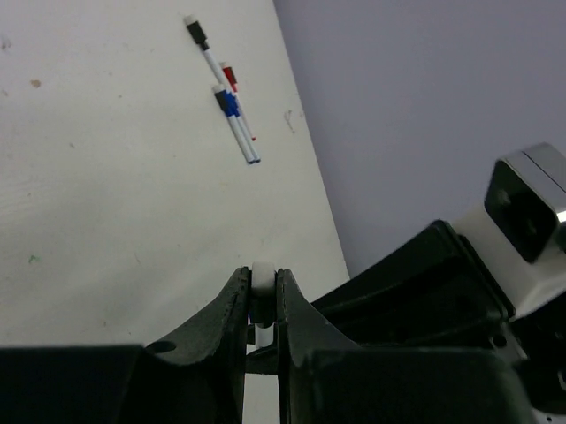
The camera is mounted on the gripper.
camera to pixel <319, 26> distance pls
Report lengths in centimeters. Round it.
70 centimeters

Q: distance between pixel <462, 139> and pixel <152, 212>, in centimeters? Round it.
60 centimeters

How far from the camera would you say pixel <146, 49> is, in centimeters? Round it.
35 centimeters

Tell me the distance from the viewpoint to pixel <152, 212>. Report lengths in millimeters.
318 millimeters

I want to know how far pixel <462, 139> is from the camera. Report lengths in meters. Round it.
0.66 meters

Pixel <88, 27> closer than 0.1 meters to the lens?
no

